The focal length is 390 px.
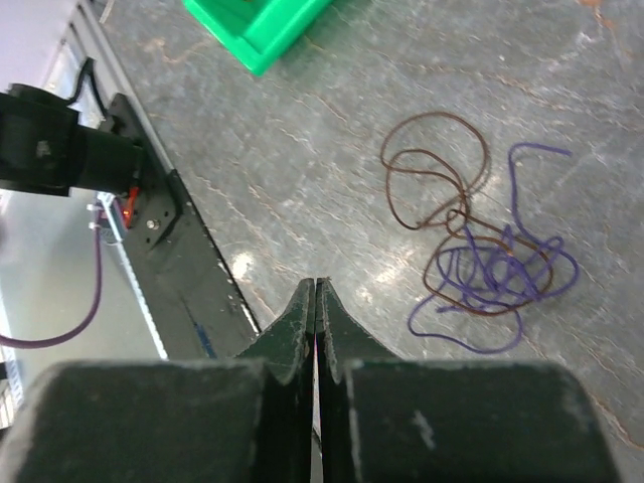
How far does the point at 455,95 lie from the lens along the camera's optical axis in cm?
23.8

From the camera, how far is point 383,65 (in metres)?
0.27

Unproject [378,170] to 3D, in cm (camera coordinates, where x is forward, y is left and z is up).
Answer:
(26.5, -3.9, 4.8)

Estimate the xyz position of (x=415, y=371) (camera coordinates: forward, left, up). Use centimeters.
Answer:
(3.3, -0.8, -1.1)

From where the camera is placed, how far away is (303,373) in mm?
67

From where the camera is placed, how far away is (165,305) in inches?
15.38

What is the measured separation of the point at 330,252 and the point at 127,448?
256 millimetres

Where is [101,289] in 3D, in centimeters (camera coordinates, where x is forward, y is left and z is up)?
(46.9, 26.3, -5.7)

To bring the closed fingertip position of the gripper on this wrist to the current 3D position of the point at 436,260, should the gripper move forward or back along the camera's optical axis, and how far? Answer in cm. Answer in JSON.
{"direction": "forward", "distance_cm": 9.0}

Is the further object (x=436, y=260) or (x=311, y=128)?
(x=311, y=128)

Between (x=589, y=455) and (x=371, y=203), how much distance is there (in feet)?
0.80

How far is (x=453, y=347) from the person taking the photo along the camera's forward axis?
23.1 centimetres

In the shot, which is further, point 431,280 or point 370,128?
point 370,128

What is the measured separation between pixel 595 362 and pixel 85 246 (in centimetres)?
53.9

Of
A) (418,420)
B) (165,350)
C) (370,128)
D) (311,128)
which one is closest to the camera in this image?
(418,420)

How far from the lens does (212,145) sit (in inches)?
14.48

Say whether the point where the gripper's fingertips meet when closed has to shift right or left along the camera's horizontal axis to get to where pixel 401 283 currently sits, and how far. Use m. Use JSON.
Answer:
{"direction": "right", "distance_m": 0.054}

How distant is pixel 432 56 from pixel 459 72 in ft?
0.07

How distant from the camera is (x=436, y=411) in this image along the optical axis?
3.1 centimetres

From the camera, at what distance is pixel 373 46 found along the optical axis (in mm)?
272

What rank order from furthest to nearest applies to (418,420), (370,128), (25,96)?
(25,96)
(370,128)
(418,420)

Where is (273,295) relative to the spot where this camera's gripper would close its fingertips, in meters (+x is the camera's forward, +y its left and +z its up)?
(0.165, 0.035, -0.024)

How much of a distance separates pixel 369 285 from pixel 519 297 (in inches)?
3.61

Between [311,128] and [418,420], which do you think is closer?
[418,420]

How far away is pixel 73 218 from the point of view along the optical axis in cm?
52.3

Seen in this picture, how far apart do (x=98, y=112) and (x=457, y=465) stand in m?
0.58

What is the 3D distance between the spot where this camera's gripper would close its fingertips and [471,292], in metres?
0.12
